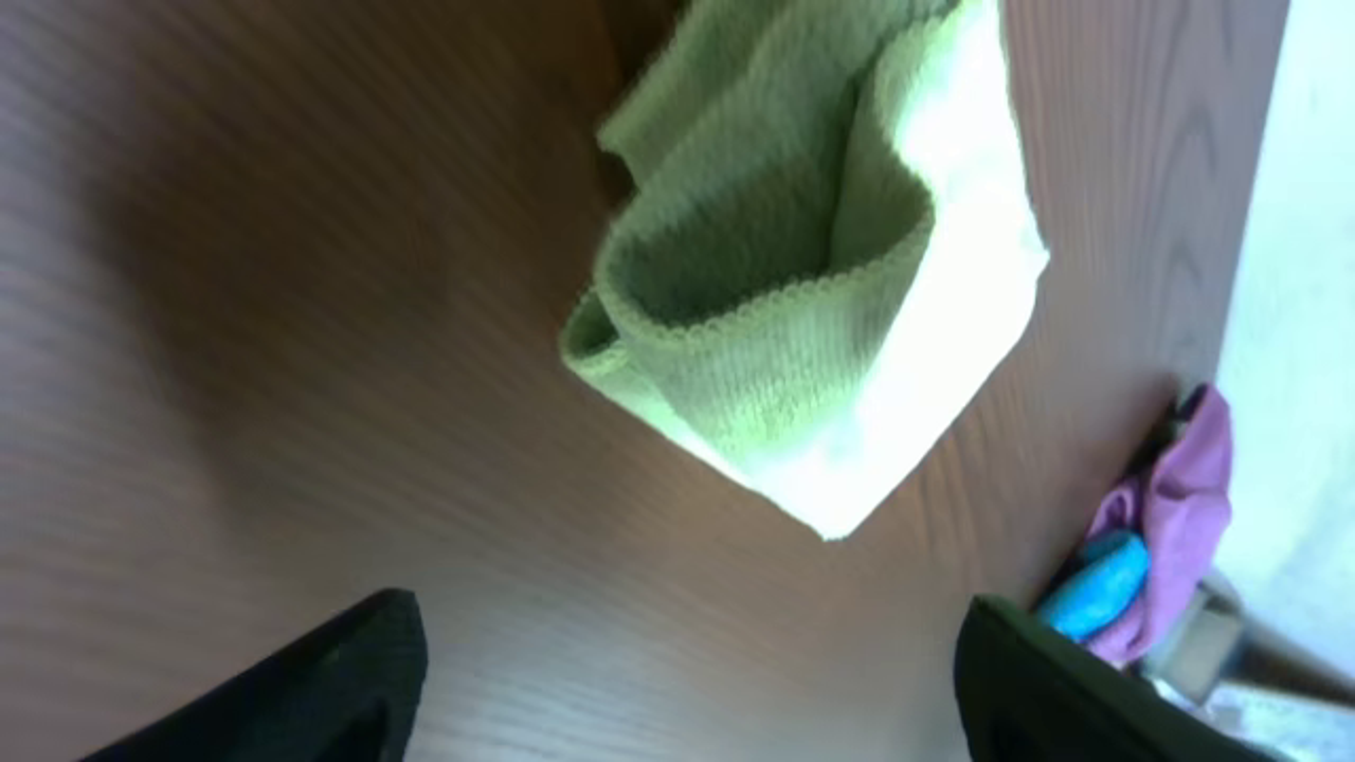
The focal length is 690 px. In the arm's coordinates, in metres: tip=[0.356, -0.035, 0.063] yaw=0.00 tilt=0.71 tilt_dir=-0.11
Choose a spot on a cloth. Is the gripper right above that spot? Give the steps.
Cloth: at (797, 320)
Going straight down, the gripper lands at: (448, 404)
Gap right in the image ≈ 0.042 m
Gap up in the image ≈ 0.027 m
Image right, in the arm's axes = (cos(yaw), sin(yaw)) = (cos(0.00), sin(0.00)) = (1.000, 0.000)
Image up, in the arm's axes = (-sin(yaw), cos(yaw)) = (0.000, 1.000)
Move = gap right × image right + gap up × image up = 0.042 × (1.000, 0.000) + 0.027 × (0.000, 1.000) = (0.042, 0.027) m
Goal = tip + move = (0.356, -0.035) + (0.042, 0.027) = (0.398, -0.008) m
Distance to move = √(0.042² + 0.027²) = 0.050 m
Lined up (within 0.02 m)? 0.050 ≥ 0.02, so no
